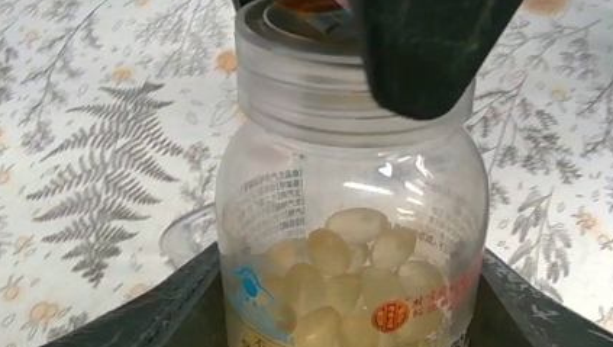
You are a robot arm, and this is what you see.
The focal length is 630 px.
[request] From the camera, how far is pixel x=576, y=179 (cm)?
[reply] Around 37.4 cm.
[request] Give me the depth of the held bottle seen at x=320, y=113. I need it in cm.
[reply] Around 9.0 cm.
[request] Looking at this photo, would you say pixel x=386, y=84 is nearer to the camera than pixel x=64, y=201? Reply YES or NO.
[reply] YES.
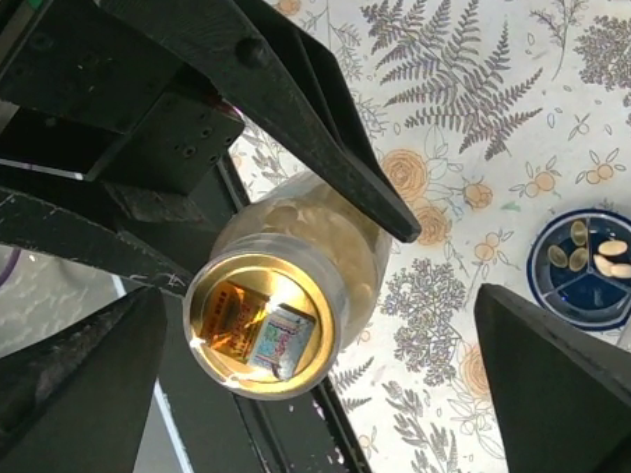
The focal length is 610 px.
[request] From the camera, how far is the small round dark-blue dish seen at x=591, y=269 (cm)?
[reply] Around 37.2 cm.
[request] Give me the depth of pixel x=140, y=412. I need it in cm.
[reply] Around 13.1 cm.
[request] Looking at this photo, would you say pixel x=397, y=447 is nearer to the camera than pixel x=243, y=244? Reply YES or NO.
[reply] NO.
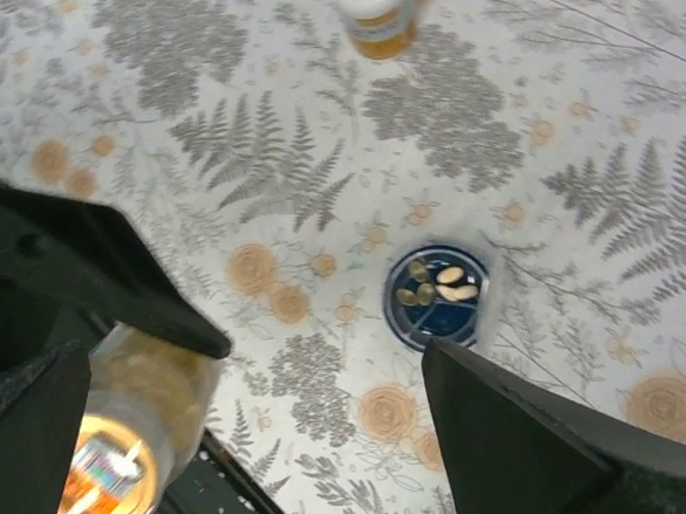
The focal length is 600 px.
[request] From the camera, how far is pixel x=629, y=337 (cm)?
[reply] Around 40.6 cm.
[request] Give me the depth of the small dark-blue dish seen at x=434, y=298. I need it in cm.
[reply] Around 42.2 cm.
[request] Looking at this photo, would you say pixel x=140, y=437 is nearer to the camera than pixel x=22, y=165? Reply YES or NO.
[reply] YES.
